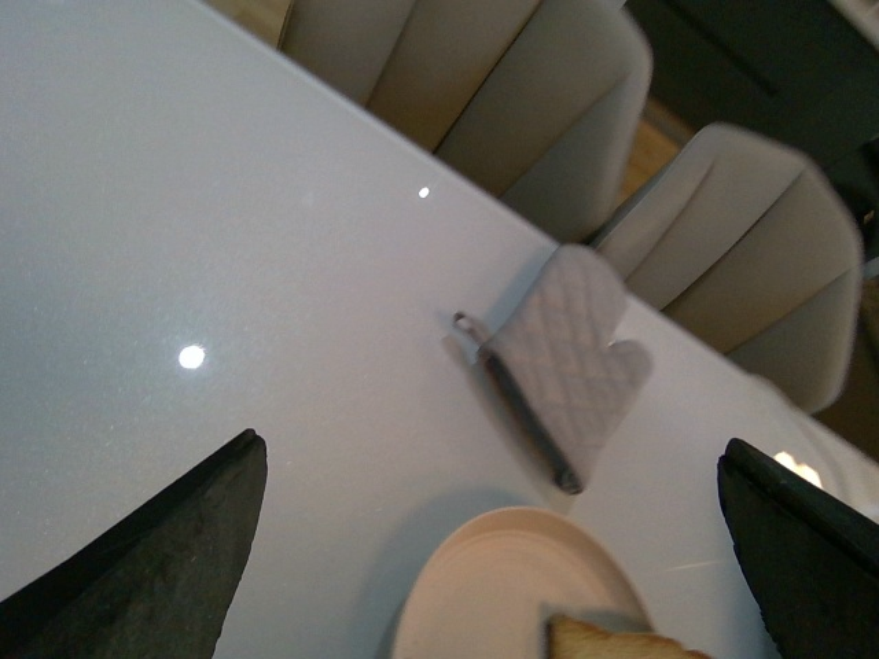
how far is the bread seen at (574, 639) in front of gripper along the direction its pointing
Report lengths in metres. 0.136 metres
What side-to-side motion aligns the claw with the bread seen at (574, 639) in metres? right 0.082 metres
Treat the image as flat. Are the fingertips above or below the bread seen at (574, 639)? above
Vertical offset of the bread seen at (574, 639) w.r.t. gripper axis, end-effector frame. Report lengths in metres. down 0.287 metres
